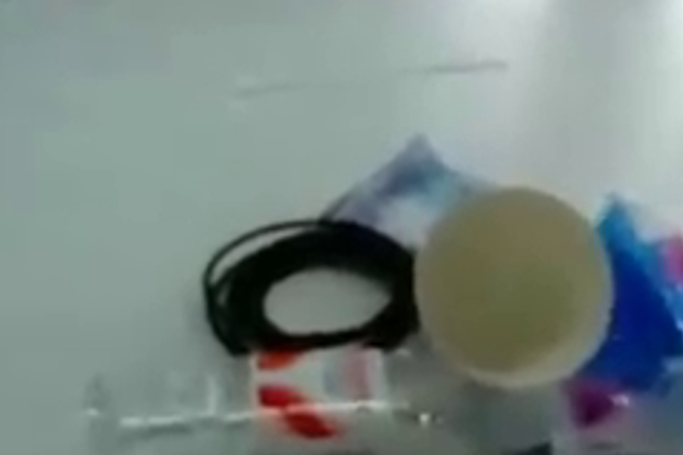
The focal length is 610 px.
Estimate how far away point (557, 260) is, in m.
0.210
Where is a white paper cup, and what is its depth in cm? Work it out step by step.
Position in the image: (514, 277)
Edge pixels: (514, 188), (514, 387)
Size in pixels = 387 - 188 = 199 px
Real size ~ 6.9 cm
Depth = focal length * real size / size in pixels = 610 * 6.9 / 199 = 21.2 cm
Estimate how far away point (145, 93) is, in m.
0.510
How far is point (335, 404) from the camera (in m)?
0.200
